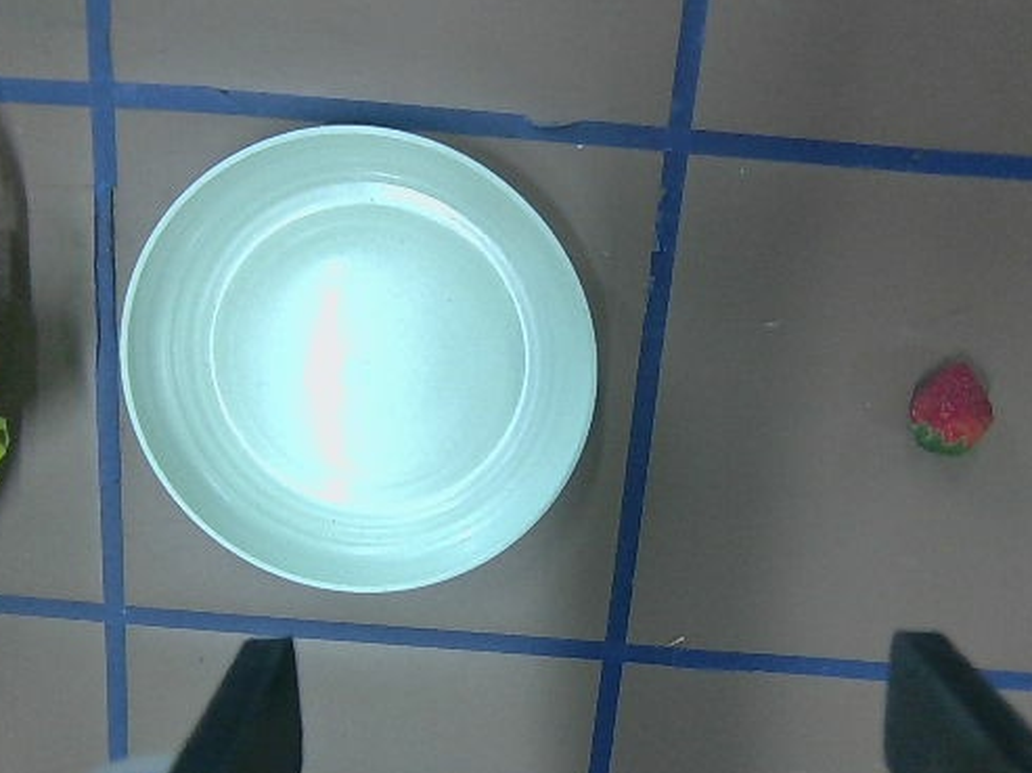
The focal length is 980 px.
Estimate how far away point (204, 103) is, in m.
0.402
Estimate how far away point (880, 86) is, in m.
0.399
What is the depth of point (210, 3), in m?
0.392
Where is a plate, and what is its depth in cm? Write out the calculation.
Pixel: (359, 355)
Endpoints: (122, 359), (595, 359)
Size in the image = 595 - 122 = 473 px
Real size ≈ 19.6 cm
Depth = focal length * real size / size in the image = 980 * 19.6 / 473 = 40.6 cm
